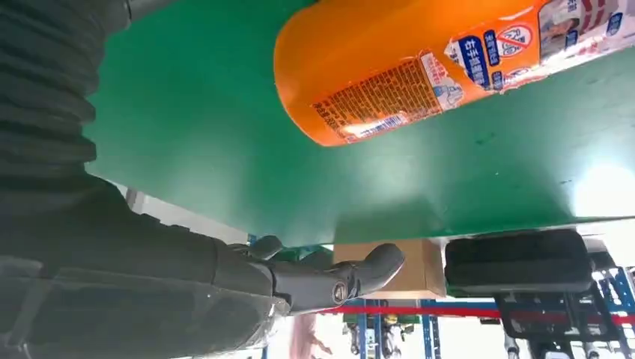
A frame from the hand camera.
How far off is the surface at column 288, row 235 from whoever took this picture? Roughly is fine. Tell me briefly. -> Close to 73 cm.
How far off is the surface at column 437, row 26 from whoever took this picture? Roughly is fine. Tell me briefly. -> Close to 14 cm.
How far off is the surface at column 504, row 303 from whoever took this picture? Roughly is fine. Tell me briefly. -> Close to 162 cm.
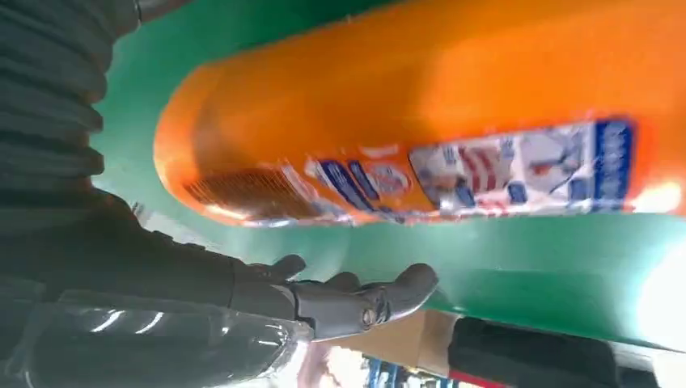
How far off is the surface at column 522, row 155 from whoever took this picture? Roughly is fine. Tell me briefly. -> Close to 9 cm.
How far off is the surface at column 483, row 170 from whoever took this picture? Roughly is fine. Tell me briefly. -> Close to 9 cm.
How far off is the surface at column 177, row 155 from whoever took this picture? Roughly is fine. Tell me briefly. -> Close to 15 cm.
